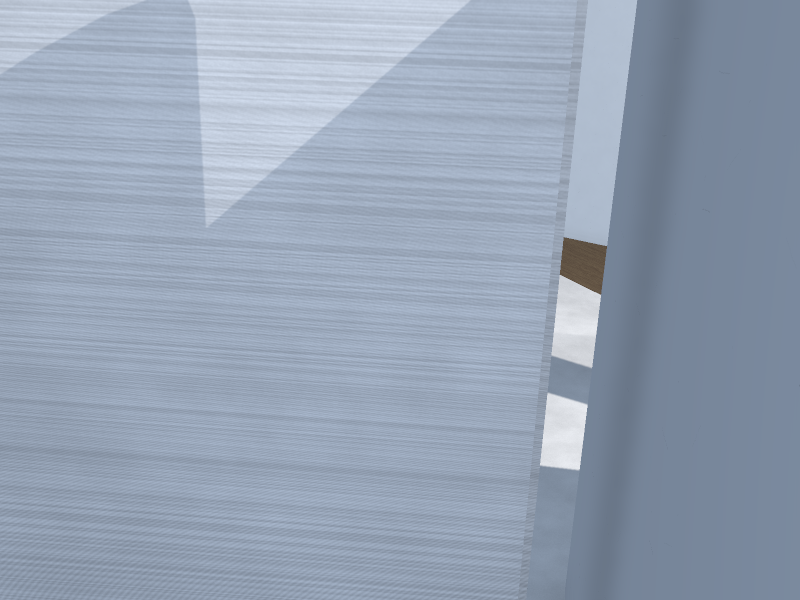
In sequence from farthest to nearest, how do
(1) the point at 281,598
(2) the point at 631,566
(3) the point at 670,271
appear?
(1) the point at 281,598, (2) the point at 631,566, (3) the point at 670,271

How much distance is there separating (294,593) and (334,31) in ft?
0.64

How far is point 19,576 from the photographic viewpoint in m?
0.32

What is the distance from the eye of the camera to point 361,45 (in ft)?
0.81

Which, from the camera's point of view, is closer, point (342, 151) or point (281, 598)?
point (342, 151)

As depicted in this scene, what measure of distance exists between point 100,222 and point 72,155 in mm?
22

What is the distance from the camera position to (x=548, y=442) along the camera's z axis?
2.345 ft

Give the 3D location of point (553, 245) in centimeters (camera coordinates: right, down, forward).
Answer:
(4.7, -1.7, 26.8)

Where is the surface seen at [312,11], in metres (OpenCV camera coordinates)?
(-0.024, -0.080, 0.243)

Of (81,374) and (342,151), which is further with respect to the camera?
(81,374)

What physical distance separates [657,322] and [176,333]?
0.15m

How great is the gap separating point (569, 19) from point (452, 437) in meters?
0.13

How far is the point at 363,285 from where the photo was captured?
0.27 metres

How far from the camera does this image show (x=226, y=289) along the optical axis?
10.85 inches

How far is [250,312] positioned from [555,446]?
1.569 feet

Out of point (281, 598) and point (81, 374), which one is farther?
point (281, 598)

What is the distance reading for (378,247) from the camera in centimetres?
26.7

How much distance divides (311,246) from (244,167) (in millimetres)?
31

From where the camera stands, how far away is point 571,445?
711 millimetres

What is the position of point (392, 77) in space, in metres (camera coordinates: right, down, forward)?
(-0.002, -0.063, 0.248)

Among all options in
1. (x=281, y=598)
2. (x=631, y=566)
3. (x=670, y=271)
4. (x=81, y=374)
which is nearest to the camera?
(x=670, y=271)

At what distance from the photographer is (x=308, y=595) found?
1.038 ft

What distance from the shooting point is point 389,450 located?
0.29m
